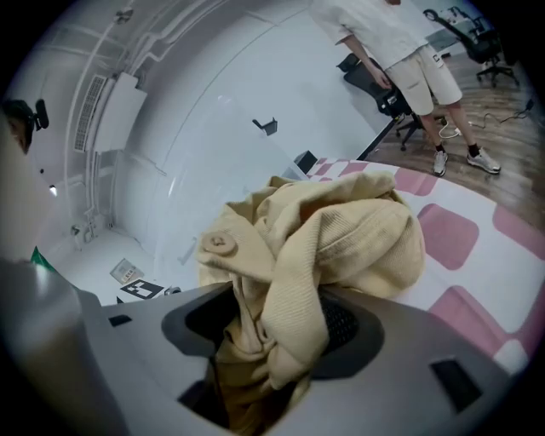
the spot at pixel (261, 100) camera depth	1.20 m
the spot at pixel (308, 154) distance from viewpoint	0.59 m
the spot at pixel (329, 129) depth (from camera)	1.36 m
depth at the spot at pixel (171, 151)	1.38 m
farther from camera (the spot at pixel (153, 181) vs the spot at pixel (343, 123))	the spot at pixel (153, 181)
